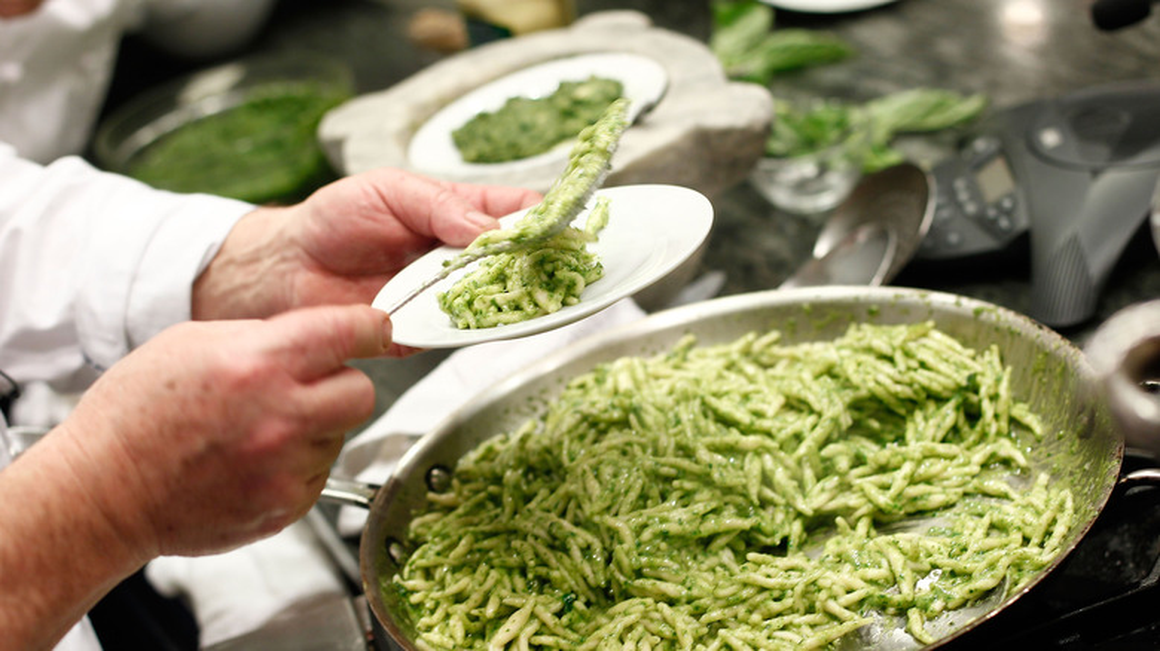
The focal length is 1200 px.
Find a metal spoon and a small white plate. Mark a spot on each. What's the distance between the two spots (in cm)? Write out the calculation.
Metal spoon: pixel (553, 202), depth ≈ 55.7 cm
Small white plate: pixel (619, 248), depth ≈ 59.5 cm
Offset across the image ≈ 3.7 cm
Depth offset = 59.5 - 55.7 = 3.8 cm
Total distance = √(offset across the image² + depth offset²) = √(3.7² + 3.8²) = 5.3 cm
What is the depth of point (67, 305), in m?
0.755
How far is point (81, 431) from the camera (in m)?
0.512
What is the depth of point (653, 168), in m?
0.875
